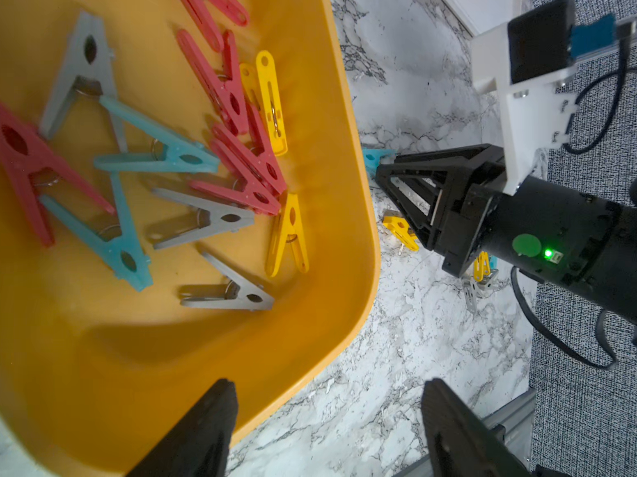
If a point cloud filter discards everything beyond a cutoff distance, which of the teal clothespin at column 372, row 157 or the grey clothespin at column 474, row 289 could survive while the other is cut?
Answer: the teal clothespin
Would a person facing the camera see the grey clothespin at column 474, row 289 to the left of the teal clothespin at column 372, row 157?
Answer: yes
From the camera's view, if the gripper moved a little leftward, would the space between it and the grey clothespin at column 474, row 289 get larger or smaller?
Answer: larger
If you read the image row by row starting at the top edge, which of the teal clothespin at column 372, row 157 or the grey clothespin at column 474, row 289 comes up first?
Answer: the teal clothespin
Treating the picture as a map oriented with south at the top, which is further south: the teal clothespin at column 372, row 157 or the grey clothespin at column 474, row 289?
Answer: the teal clothespin
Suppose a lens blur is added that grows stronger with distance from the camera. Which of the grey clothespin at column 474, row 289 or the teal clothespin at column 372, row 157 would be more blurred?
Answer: the grey clothespin
